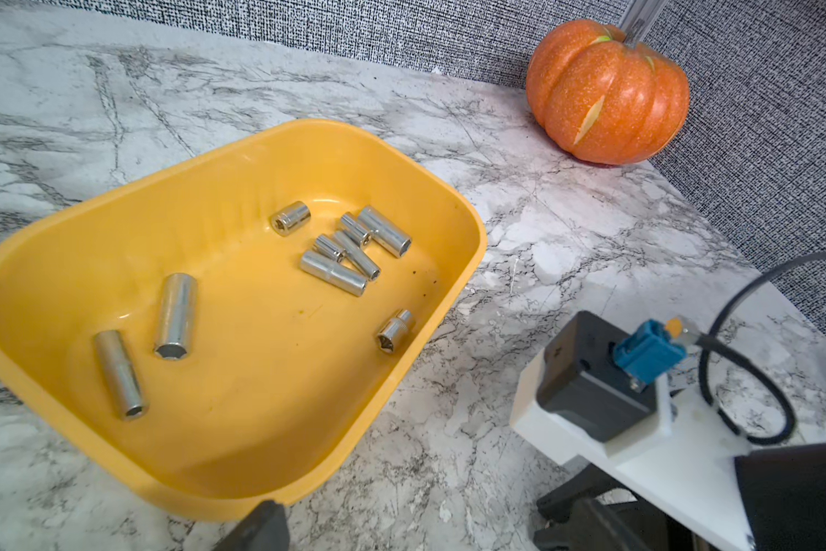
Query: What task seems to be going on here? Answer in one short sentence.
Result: The gripper seems to be picking up or sorting metal sockets in a yellow tray.
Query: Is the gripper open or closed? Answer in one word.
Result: Open
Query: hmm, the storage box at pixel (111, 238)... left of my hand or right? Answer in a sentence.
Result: To center on the storage box at pixel (111, 238), the arm must translate left.
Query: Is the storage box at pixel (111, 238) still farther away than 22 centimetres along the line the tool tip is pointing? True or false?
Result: false
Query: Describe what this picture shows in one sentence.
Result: A yellow plastic tray holding several metal sockets sits on a marble-patterned surface, with an orange pumpkin behind it and a camera-like black device on a white mount at the right.
